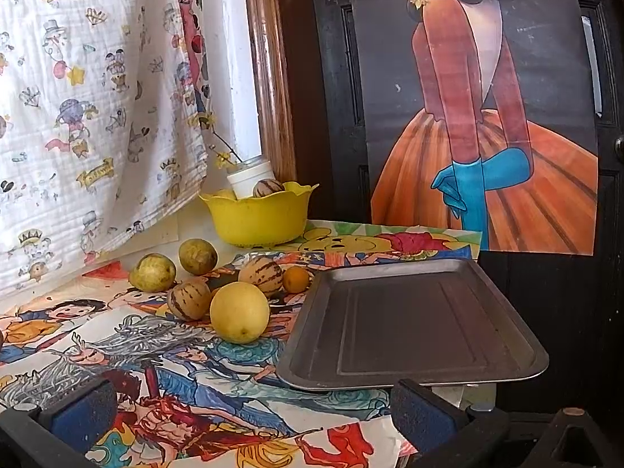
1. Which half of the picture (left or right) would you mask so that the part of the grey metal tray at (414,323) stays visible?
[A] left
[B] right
A
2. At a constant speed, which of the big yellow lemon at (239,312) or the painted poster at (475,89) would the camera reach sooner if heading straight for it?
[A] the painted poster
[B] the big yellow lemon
B
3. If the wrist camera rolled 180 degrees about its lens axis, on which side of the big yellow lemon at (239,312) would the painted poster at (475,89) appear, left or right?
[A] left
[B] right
A
